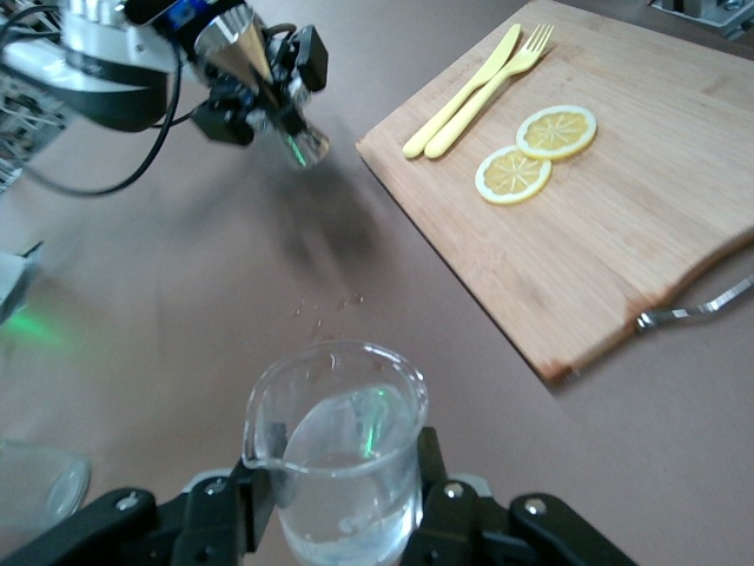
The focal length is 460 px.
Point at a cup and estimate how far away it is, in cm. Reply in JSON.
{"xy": [336, 413], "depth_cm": 19.1}
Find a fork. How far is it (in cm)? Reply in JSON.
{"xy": [527, 56], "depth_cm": 40.7}
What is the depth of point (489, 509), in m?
0.114
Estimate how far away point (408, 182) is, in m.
0.409
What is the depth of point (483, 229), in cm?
34.0
